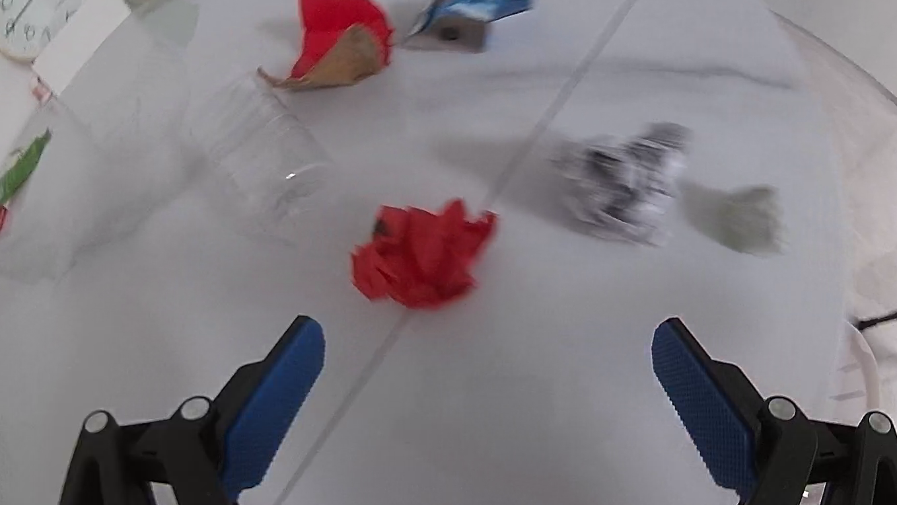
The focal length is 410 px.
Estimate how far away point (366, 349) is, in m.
0.192
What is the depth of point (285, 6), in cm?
32.9
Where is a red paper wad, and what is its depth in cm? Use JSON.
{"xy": [423, 253], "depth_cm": 16.7}
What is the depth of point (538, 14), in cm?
29.4
